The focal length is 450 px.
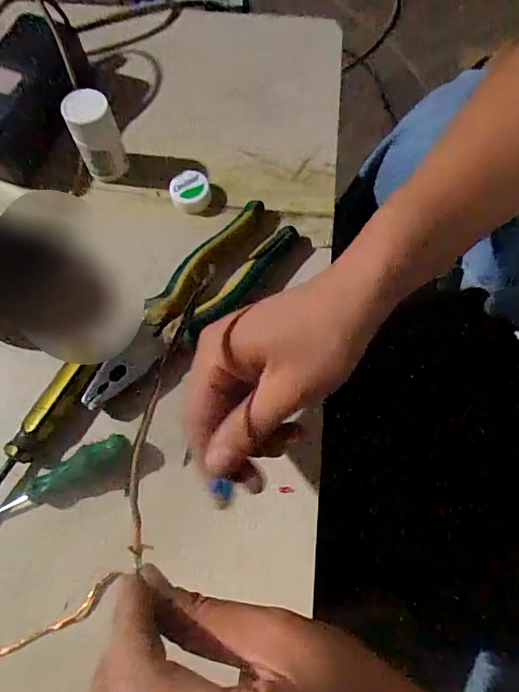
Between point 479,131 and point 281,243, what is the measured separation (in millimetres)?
145

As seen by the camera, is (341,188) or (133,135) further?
(341,188)

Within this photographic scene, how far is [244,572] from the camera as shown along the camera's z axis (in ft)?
0.928

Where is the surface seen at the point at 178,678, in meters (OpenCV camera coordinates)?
(-0.024, 0.101, 0.138)

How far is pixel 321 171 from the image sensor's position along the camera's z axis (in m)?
0.383

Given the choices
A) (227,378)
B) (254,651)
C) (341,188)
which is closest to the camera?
(254,651)

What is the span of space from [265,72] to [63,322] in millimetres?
273

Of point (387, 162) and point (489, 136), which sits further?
point (387, 162)

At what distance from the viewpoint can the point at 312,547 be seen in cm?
29.1

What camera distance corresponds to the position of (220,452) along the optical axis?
22.7 centimetres

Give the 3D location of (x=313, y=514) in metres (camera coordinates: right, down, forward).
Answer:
(0.036, 0.110, 0.297)

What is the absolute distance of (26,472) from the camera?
297mm

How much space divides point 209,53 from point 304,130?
0.112 meters

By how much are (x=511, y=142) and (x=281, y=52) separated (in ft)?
0.707

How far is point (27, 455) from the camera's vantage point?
0.298 metres

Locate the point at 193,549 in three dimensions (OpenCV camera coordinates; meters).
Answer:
(-0.041, 0.128, 0.284)

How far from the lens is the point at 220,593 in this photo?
0.274 metres

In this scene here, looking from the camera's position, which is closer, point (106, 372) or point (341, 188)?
point (106, 372)

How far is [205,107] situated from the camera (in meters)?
0.413

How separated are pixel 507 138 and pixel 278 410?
0.673ft

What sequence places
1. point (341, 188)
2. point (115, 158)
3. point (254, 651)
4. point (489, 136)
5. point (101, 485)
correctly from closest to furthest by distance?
1. point (254, 651)
2. point (489, 136)
3. point (101, 485)
4. point (115, 158)
5. point (341, 188)

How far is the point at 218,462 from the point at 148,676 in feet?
0.327

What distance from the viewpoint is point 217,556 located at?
28.5 cm
